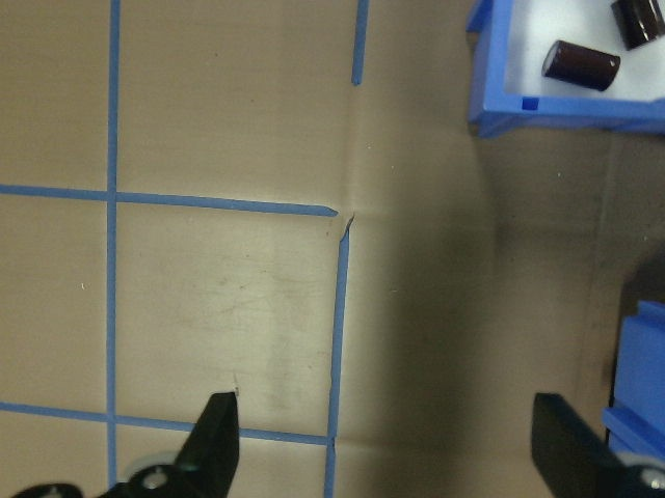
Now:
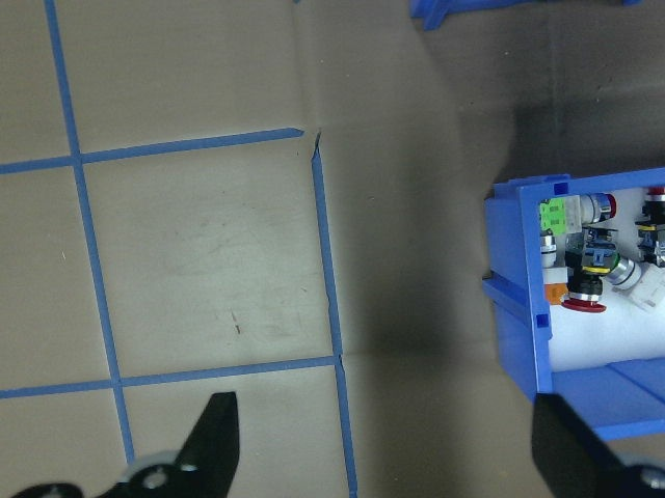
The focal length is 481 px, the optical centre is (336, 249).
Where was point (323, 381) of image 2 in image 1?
[312, 460]
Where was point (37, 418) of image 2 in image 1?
[29, 435]
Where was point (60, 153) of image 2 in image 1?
[97, 187]
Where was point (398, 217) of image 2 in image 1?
[417, 314]
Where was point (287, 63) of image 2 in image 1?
[334, 143]
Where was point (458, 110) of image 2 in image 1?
[498, 221]
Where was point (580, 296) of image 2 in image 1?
hidden
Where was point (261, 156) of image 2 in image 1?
[291, 228]
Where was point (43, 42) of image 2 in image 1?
[100, 78]
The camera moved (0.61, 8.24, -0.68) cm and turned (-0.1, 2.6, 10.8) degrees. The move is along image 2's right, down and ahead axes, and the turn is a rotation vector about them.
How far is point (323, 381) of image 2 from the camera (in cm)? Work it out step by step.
Same point in image 1: (312, 460)
Lens distortion: small
Corrected for the turn = (312, 460) rotated by (0.1, -2.6, -10.8) degrees = (330, 462)
Parallax in y = 462 - 381 = 81 px
Pixels from centre = 462 - 249 = 213 px
Depth = (focal length * move down - pixels from centre * move ahead) / parallax = (481 * 8.24 - 213 * (-0.68)) / 81 = (3963.44 - (-144.84)) / 81 = 4108.28 / 81 = 50.7 cm
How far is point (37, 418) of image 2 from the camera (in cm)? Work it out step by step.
Same point in image 1: (29, 435)
Lens distortion: small
Corrected for the turn = (29, 435) rotated by (0.1, -2.6, -10.8) degrees = (40, 497)
Parallax in y = 497 - 418 = 79 px
Pixels from centre = 497 - 249 = 248 px
Depth = (focal length * move down - pixels from centre * move ahead) / parallax = (481 * 8.24 - 248 * (-0.68)) / 79 = (3963.44 - (-168.64)) / 79 = 4132.08 / 79 = 52.3 cm
